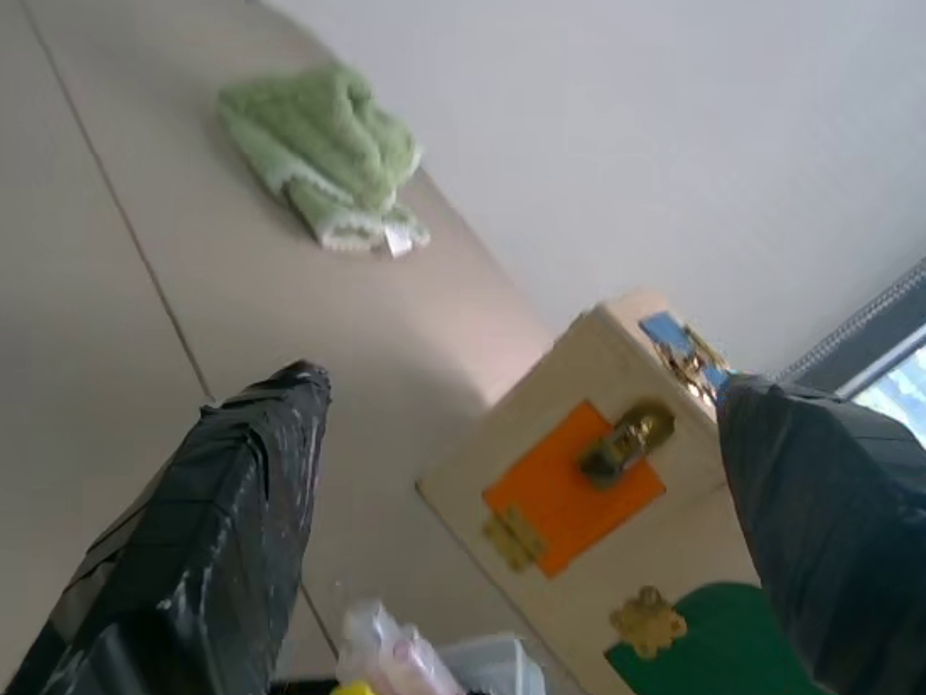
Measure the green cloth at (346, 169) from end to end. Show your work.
Real span ≈ 14.8 cm
Edges: (265, 78), (415, 245)
Span in pixels = √((415 − 265)² + (245 − 78)²) = 224 px
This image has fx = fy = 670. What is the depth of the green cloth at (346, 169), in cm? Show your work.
Distance = focal length × real span ÷ span in pixels = 670 × 14.8 ÷ 224 = 44.3 cm
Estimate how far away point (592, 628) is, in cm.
29.7
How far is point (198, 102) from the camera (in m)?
0.467
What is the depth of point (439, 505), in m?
0.328
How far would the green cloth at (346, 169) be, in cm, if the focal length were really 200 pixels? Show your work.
Distance = focal length × real span ÷ span in pixels = 200 × 14.8 ÷ 224 = 13.2 cm
